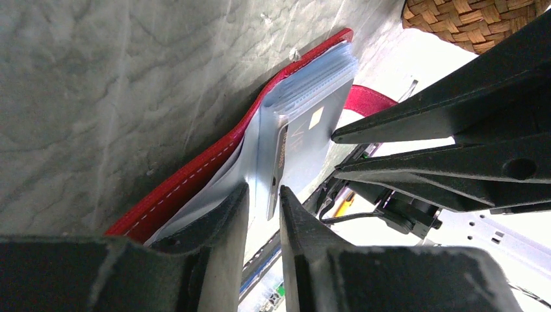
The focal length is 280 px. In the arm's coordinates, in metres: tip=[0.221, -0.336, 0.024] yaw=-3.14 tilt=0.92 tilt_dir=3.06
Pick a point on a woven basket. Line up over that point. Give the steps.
Woven basket: pixel (471, 23)
Where the gripper would land: (263, 190)
Gap right in the image ≈ 0.171 m
Gap up in the image ≈ 0.034 m
Image right, in the arm's axes = (cos(yaw), sin(yaw)) = (cos(-3.14), sin(-3.14)) = (-1.000, -0.002)
Image up, in the arm's axes = (-sin(yaw), cos(yaw)) = (0.002, -1.000)
Move = gap right * image right + gap up * image up = 0.171 * (-1.000, -0.002) + 0.034 * (0.002, -1.000) = (-0.171, -0.034) m
Target = tip + move = (0.221, -0.336) + (-0.171, -0.034) = (0.050, -0.370) m
Length of the move = sqrt((-0.171)^2 + (-0.034)^2) = 0.174 m
Lined up to begin with (within 0.02 m)? 0.174 >= 0.02, so no
